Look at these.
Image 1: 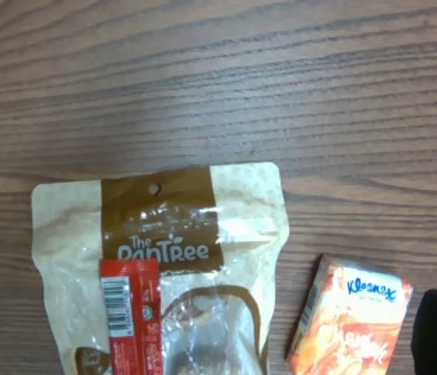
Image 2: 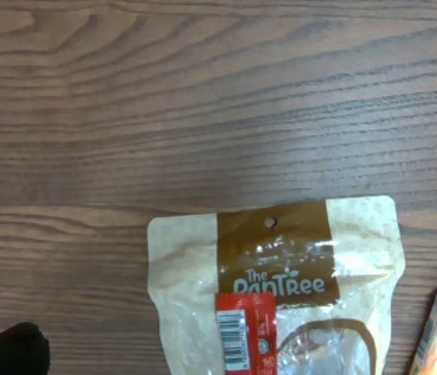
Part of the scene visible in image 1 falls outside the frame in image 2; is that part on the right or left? Right.
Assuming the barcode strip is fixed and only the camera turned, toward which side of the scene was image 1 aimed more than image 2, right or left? Right.
